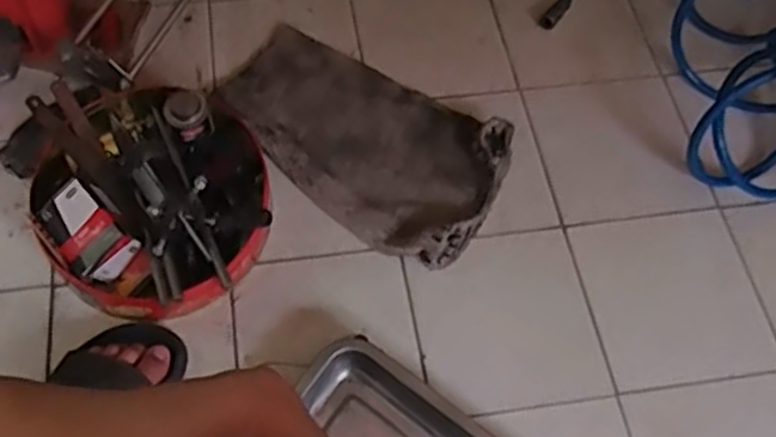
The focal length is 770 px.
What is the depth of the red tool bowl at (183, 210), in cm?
84.8
